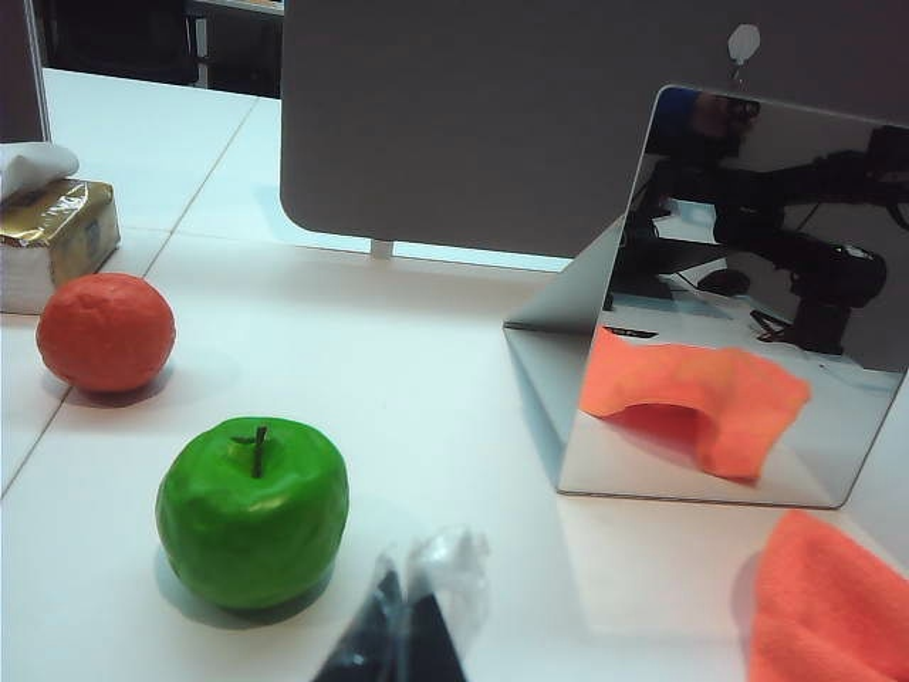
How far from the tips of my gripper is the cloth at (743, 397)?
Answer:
around 321 mm
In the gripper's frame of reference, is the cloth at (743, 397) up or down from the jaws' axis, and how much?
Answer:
down: 127 mm
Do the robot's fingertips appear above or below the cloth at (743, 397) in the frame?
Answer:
below
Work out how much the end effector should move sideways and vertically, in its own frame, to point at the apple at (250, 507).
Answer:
left: 77 mm, down: 101 mm
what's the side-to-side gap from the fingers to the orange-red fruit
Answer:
left: 197 mm
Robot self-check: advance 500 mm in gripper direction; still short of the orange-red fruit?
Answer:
no
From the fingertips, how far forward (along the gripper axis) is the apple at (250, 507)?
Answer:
around 126 mm
